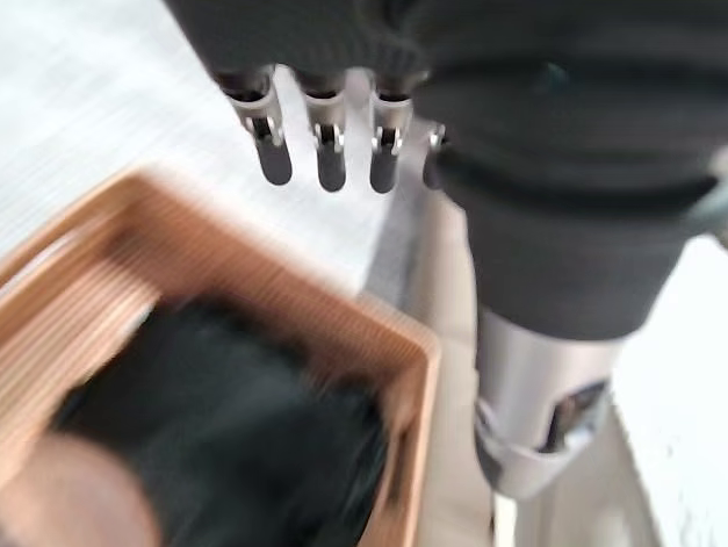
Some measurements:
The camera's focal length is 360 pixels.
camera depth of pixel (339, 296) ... 44 cm
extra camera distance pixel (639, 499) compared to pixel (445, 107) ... 24 cm
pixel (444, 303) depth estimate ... 59 cm
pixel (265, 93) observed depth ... 13 cm
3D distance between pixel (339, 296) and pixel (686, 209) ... 39 cm
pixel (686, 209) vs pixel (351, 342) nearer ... pixel (686, 209)
